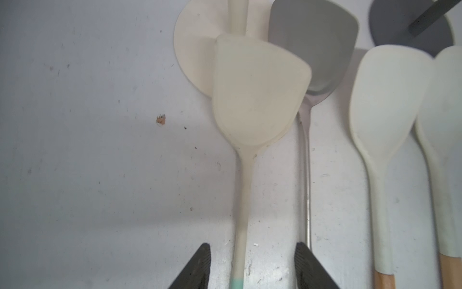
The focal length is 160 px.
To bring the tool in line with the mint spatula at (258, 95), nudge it right.
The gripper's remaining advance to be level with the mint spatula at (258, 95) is 0.115 metres.
